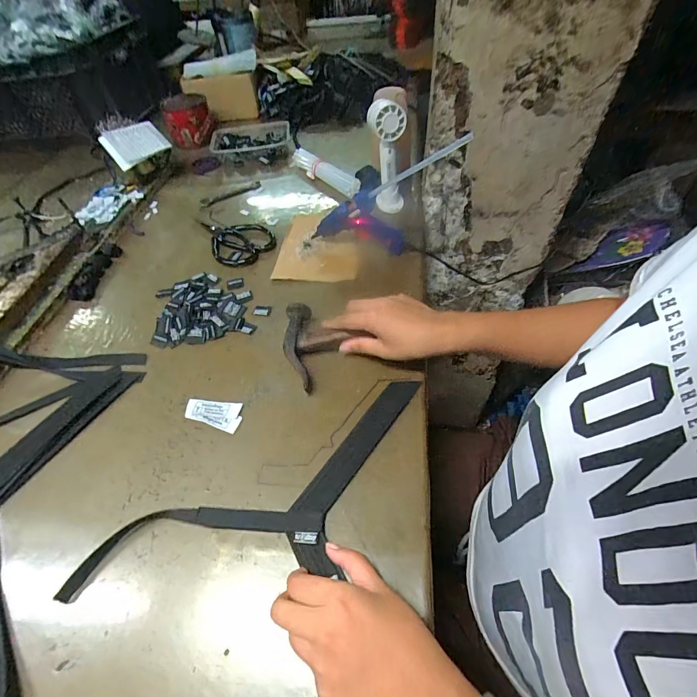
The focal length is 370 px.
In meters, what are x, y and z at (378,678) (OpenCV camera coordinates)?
(0.019, 0.202, 0.229)

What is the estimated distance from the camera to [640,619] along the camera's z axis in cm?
17.4

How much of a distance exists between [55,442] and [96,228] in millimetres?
431

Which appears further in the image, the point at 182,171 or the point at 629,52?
the point at 182,171

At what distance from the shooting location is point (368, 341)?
17.24 inches

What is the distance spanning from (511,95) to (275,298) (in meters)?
0.40

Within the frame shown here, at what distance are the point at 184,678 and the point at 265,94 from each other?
112.0cm

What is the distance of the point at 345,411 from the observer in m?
0.42

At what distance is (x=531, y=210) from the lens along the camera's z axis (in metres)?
0.57

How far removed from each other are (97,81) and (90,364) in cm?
77.5

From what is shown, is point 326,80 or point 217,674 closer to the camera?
point 217,674

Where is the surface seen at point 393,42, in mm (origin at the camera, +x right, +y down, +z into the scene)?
(146, -995, 1213)

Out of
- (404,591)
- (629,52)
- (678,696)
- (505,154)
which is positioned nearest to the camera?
(678,696)

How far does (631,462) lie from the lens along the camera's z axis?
0.21 meters

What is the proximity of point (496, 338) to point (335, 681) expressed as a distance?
318 mm

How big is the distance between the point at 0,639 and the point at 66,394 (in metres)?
0.25

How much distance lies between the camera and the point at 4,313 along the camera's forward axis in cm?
51.1

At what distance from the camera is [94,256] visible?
61.0cm

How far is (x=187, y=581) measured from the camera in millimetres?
326

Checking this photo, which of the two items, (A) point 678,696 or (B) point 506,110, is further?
(B) point 506,110

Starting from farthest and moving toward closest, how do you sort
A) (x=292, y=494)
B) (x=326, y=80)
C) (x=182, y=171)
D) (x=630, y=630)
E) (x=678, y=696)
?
(x=326, y=80), (x=182, y=171), (x=292, y=494), (x=630, y=630), (x=678, y=696)

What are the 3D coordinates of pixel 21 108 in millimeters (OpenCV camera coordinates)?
(-816, -598, 931)

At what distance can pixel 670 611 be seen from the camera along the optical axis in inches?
6.48
